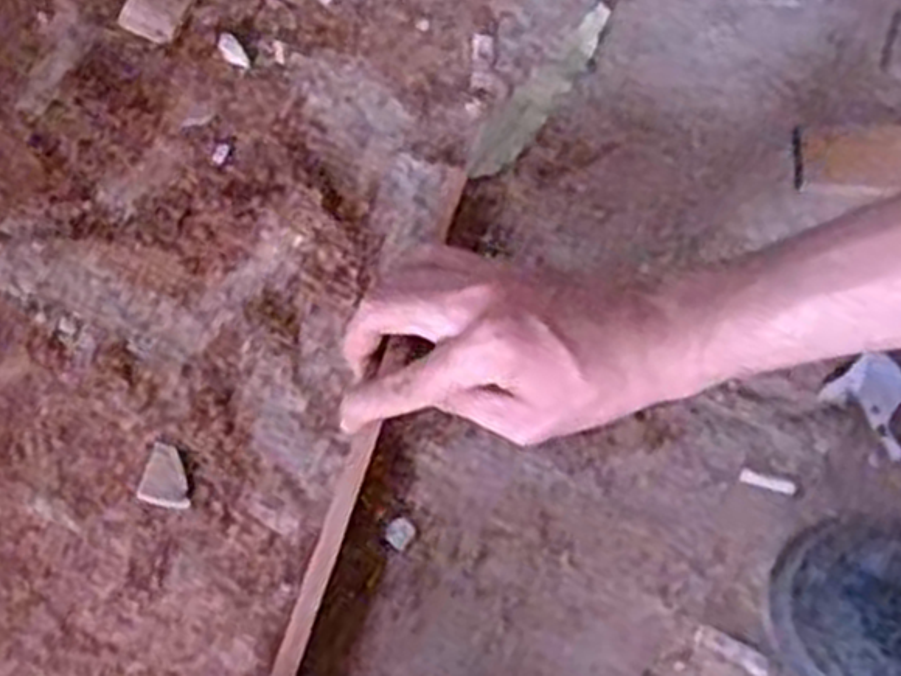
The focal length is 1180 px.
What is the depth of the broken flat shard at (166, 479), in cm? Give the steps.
Opposite edges: (162, 441), (162, 508)
Physical size ≈ 3.1 cm
Size in pixels = 508 − 441 = 67 px
Depth = focal length × physical size ÷ size in pixels = 1180 × 3.1 ÷ 67 = 54.6 cm
